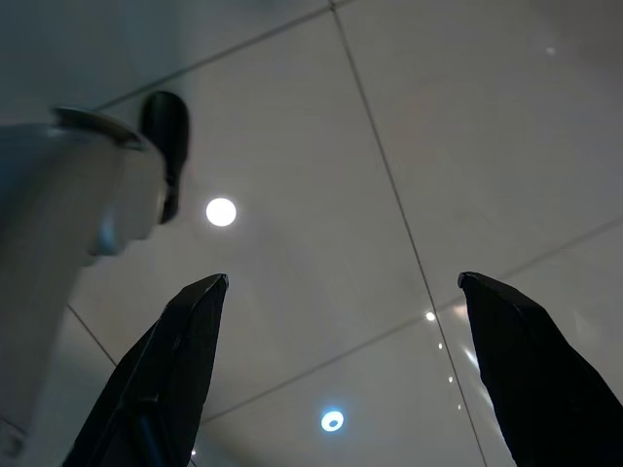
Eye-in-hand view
**Question:** The surface at (392, 192) and the surface at (595, 254): which is further from the camera?
**Answer:** surface at (595, 254)

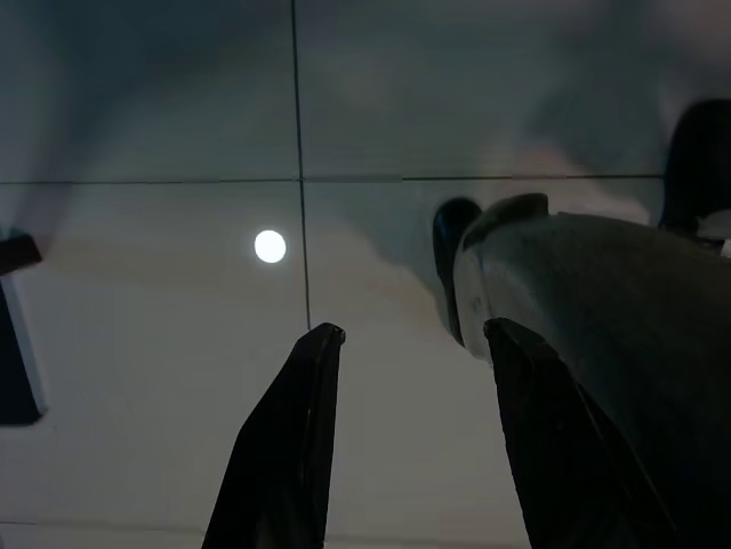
**Question:** The surface at (398, 310) and the surface at (314, 445): which is further from the camera?
**Answer:** surface at (398, 310)

